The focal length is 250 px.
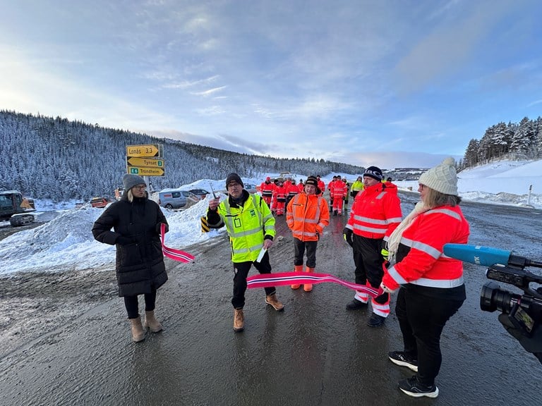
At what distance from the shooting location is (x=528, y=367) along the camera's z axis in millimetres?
2584

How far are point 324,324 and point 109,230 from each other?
3.02 m

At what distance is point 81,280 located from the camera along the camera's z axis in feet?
16.5

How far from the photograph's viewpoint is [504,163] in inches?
2169

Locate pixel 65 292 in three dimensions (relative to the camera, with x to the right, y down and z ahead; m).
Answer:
(-3.78, 1.66, 4.54)

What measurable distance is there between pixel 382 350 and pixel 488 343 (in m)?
1.34

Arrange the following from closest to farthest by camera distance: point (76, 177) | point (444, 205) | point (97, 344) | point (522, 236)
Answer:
point (444, 205), point (97, 344), point (522, 236), point (76, 177)

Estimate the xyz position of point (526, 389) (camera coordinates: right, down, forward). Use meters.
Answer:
(2.39, 1.75, 2.30)

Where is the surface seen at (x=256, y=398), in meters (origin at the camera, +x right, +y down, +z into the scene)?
(-0.13, 1.77, 2.23)

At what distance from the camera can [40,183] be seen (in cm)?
4706

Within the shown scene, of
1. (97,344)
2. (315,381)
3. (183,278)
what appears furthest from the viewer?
(183,278)

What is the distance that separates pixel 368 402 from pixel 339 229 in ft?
24.0

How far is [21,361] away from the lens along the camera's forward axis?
2.79 metres

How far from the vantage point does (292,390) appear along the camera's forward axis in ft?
7.58

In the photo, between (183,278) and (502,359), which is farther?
(183,278)

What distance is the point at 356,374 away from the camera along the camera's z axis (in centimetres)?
248

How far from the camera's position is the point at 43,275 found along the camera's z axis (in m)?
5.37

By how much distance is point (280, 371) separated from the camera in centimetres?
253

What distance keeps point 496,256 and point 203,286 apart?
4275mm

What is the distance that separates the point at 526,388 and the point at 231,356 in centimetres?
288

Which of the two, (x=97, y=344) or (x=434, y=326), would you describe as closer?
(x=434, y=326)

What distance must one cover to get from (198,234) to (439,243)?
800 centimetres

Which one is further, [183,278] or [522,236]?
[522,236]
